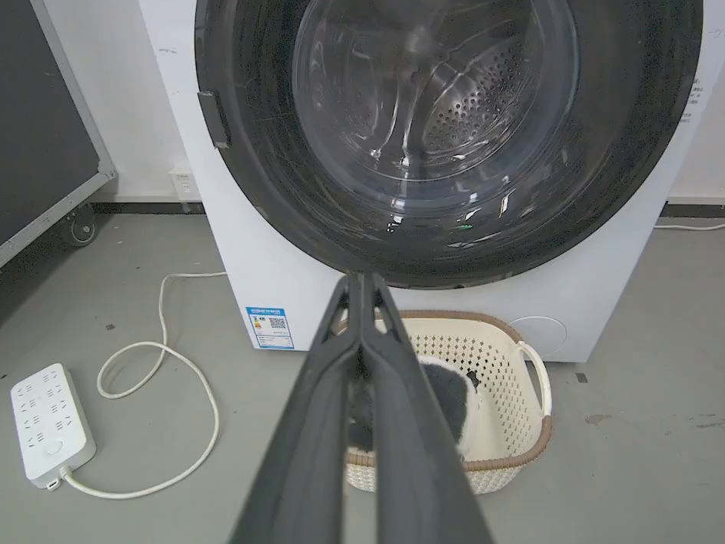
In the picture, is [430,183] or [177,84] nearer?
[177,84]

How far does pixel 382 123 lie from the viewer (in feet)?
1.516

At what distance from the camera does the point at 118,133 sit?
106.1 cm

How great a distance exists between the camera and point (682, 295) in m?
0.789

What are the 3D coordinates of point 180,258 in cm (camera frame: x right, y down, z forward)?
(-49.6, -3.6, 102.3)

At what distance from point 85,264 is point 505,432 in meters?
1.126

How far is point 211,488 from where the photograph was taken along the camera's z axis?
56.0 cm

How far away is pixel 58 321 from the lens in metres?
0.870

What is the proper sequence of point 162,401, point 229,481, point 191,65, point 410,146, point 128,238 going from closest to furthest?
point 191,65 < point 410,146 < point 229,481 < point 162,401 < point 128,238

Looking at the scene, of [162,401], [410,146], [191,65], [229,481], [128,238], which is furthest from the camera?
[128,238]

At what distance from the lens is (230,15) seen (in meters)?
0.350

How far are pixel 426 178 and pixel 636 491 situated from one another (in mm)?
531

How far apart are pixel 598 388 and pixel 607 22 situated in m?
0.566

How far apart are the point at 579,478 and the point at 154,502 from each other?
24.42 inches

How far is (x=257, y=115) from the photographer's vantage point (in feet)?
1.371

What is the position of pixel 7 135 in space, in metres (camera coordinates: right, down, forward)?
(-0.791, -0.303, 0.806)

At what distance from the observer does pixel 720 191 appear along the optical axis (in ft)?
3.100

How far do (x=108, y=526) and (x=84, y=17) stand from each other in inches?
42.76

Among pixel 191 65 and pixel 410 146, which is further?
pixel 410 146

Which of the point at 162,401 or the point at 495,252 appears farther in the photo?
the point at 162,401

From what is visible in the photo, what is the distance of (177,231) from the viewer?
1133mm

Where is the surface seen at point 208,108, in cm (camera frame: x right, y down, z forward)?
(-16.5, -17.5, 39.7)

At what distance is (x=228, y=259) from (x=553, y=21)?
511mm
